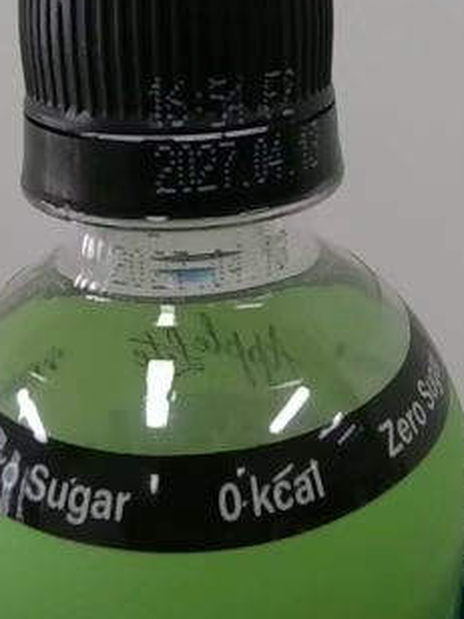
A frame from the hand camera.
The spot at pixel (432, 15) is at a depth of 0.34 m.
From the viewpoint of this photo, the spot at pixel (416, 201) is 0.35 m away.
From the viewpoint of this photo, the spot at pixel (1, 169) is 0.37 m away.
From the lens, the spot at pixel (430, 282) is about 0.36 m away.
The range from the camera to the spot at pixel (422, 75) is 0.34 m.
The depth of the spot at pixel (438, 65) is 0.34 m.
